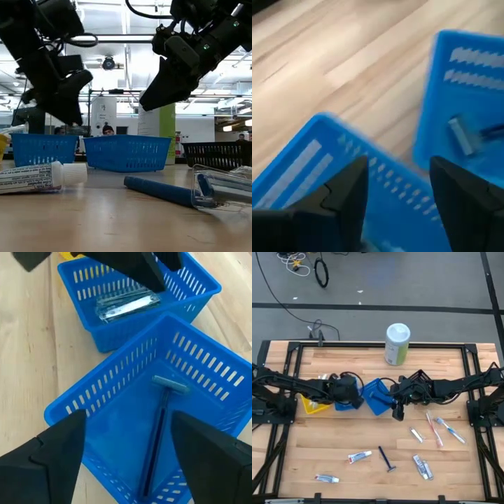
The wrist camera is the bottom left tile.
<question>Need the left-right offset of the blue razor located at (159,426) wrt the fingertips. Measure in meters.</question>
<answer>right 0.035</answer>
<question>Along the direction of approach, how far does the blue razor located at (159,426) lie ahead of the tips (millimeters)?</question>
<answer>89</answer>
